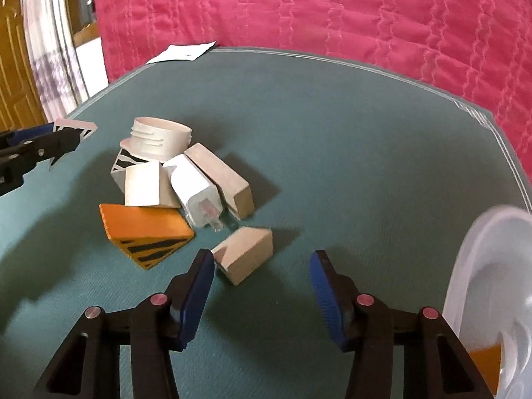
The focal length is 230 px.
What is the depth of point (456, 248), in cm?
12.6
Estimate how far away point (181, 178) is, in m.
0.14
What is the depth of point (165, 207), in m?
0.15
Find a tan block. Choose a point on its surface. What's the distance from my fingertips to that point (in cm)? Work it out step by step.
Where the fingertips would meet: at (262, 256), depth ~ 12.9 cm
Tan block: at (248, 247), depth ~ 11.5 cm
Ahead = object depth - fingertip depth = 11.5 - 12.9 = -1.4 cm
Right of the fingertips ~ -0.7 cm
Down from the fingertips ~ -0.9 cm
Total distance = sqrt(ahead**2 + right**2 + down**2) = sqrt((-1.4)**2 + (-0.7)**2 + (-0.9)**2) = 1.8 cm
